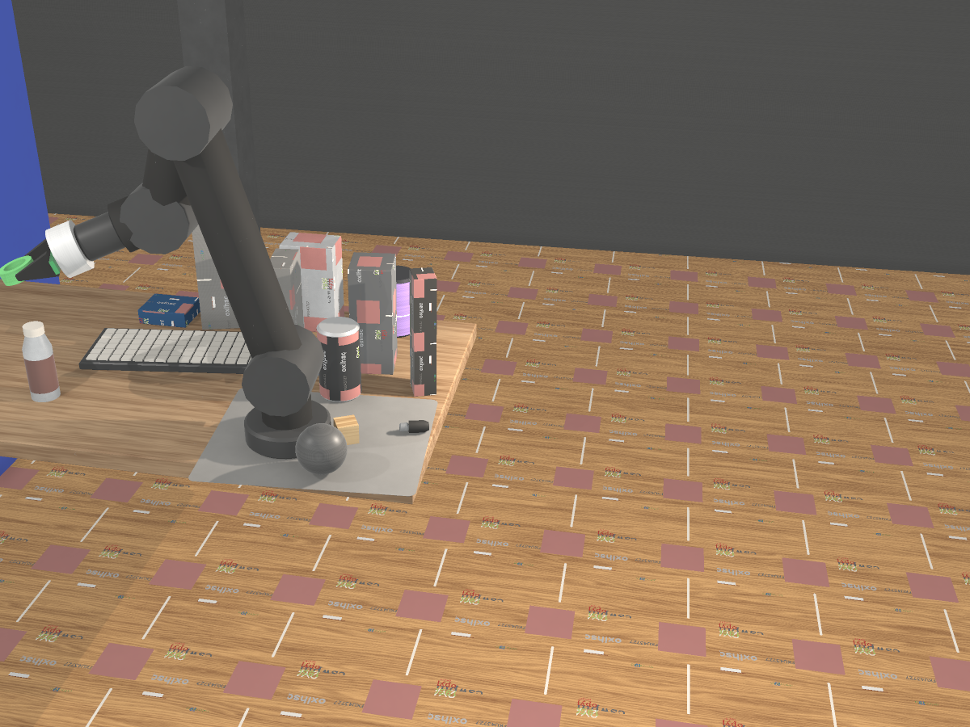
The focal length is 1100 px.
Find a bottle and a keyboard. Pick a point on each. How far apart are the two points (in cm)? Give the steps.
Bottle: at (40, 363), depth ≈ 167.5 cm
Keyboard: at (168, 351), depth ≈ 182.8 cm
Gap across the image ≈ 15.4 cm
Depth gap = 182.8 - 167.5 = 15.3 cm
Distance = √(gap across the image² + depth gap²) = √(15.4² + 15.3²) = 21.7 cm
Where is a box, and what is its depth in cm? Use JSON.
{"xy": [423, 331], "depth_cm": 169.8}
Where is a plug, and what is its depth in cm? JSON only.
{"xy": [415, 426], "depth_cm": 164.2}
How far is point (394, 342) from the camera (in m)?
1.81
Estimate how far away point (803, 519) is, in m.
2.94
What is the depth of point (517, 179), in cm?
448.8
